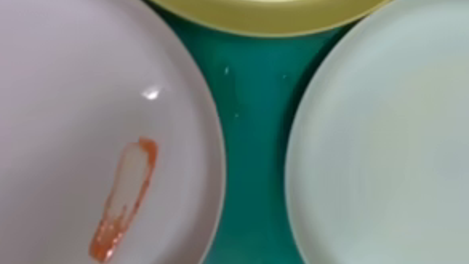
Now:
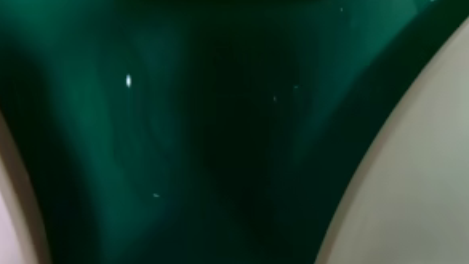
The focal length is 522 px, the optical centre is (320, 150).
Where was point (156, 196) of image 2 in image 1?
[241, 118]
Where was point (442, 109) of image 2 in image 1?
[339, 80]
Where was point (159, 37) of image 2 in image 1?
[241, 62]
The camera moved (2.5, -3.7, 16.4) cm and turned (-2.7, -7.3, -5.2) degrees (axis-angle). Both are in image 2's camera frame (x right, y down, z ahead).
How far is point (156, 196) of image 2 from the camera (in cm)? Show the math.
In image 1: (241, 118)
Lens distortion: small
With the camera's turn undone = (241, 118) rotated by (2.7, 7.3, 5.2) degrees = (312, 90)
Shift in x = 312 - 156 = 156 px
Pixels from centre = 312 - 320 = -8 px
Depth = (focal length * move right - pixels from centre * move ahead) / shift = (522 * 2.5 - (-8) * 16.4) / 156 = (1305 - (-131.2)) / 156 = 1436.2 / 156 = 9.2 cm
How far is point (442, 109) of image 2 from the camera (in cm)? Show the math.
In image 1: (339, 80)
Lens distortion: small
With the camera's turn undone = (339, 80) rotated by (2.7, 7.3, 5.2) degrees = (414, 59)
Shift in y = 59 - 109 = -50 px
Pixels from centre = 59 - 150 = -91 px
Depth = (focal length * move down - pixels from centre * move ahead) / shift = (522 * (-3.7) - (-91) * 16.4) / (-50) = (-1931.4 - (-1492.4)) / (-50) = -439 / (-50) = 8.8 cm
